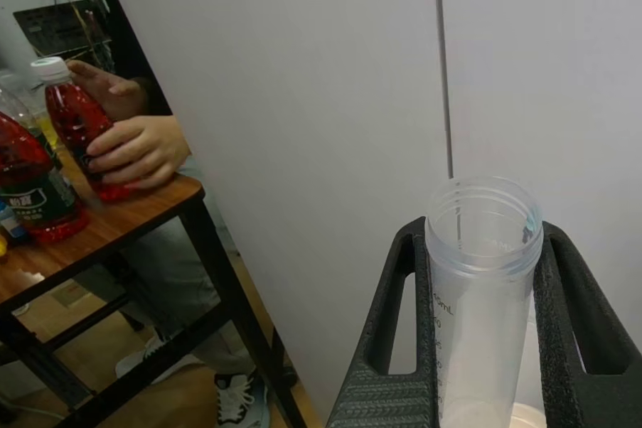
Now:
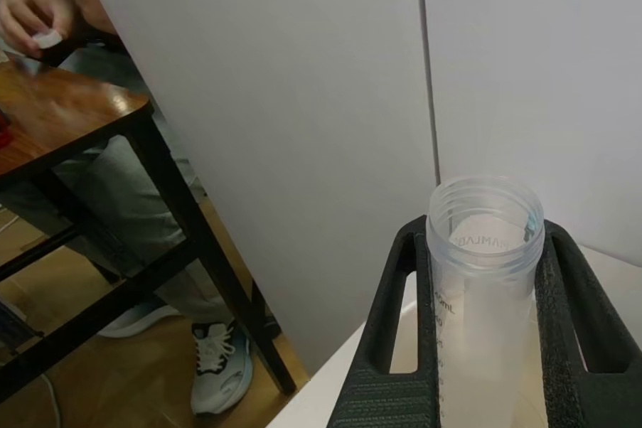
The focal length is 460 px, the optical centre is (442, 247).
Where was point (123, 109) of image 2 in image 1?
[180, 195]
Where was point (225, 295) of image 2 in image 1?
[250, 347]
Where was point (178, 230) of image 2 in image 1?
[214, 292]
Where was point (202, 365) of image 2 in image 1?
[223, 415]
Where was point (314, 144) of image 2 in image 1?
[349, 235]
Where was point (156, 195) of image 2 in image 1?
[197, 261]
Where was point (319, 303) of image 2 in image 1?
[341, 363]
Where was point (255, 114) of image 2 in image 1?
[298, 206]
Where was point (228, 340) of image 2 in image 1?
[248, 390]
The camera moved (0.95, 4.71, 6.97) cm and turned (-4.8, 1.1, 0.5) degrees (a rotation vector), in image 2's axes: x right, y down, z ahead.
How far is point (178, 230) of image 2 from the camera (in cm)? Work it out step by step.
In image 1: (214, 292)
Lens distortion: small
With the camera's turn undone = (214, 292) rotated by (4.8, -1.1, -0.5) degrees = (204, 256)
Disparity in x = 204 - 178 = 26 px
Pixels from centre = 204 - 442 = -238 px
Depth = (focal length * move right - pixels from centre * move ahead) / disparity = (460 * 0.95 - (-238) * 6.97) / 26 = (437 - (-1658.86)) / 26 = 2095.86 / 26 = 80.6 cm
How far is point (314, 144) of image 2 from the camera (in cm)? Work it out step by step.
In image 1: (349, 235)
Lens distortion: small
With the camera's turn undone = (349, 235) rotated by (4.8, -1.1, -0.5) degrees = (339, 197)
Disparity in y = 197 - 144 = 53 px
Pixels from centre = 197 - 247 = -50 px
Depth = (focal length * move down - pixels from centre * move ahead) / disparity = (460 * 4.71 - (-50) * 6.97) / 53 = (2166.6 - (-348.5)) / 53 = 2515.1 / 53 = 47.5 cm
